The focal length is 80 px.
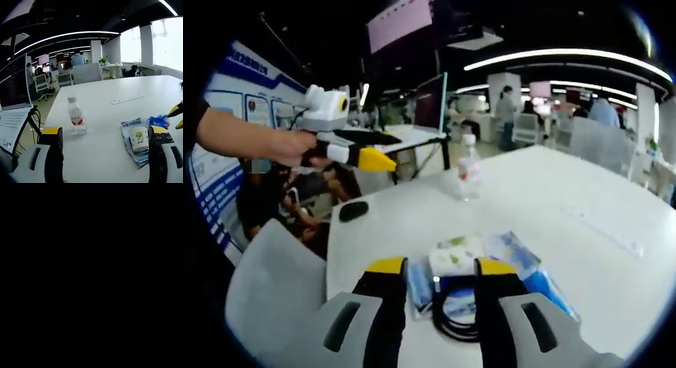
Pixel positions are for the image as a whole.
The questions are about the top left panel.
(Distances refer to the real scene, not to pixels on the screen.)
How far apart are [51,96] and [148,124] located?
10.160 feet

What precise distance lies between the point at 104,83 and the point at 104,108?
0.526 metres

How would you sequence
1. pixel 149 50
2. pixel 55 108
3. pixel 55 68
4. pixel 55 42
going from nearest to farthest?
1. pixel 55 108
2. pixel 149 50
3. pixel 55 42
4. pixel 55 68

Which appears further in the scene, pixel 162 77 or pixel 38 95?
pixel 38 95

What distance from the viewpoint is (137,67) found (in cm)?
233.2

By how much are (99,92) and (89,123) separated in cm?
38.0

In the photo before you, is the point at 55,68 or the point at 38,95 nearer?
the point at 38,95

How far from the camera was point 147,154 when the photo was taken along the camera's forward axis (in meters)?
0.157

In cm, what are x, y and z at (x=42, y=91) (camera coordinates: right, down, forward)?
(-185.1, 0.7, 265.3)

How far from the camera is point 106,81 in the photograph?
3.338 feet

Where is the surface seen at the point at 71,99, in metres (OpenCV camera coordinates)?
(-0.066, 0.026, 0.266)

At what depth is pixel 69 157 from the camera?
0.700ft

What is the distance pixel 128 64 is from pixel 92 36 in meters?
3.376

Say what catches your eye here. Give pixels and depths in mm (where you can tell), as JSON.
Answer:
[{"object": "clear plastic bottle", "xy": [76, 119]}, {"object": "paper cup", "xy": [139, 137], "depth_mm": 186}, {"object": "crinkly printed packet", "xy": [126, 134], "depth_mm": 274}, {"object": "blue wrapper", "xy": [158, 120], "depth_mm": 265}]

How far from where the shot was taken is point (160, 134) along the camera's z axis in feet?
0.184

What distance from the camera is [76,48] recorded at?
17.872ft

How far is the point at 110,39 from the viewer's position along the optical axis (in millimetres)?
4739

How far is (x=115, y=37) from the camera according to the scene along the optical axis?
13.707 ft
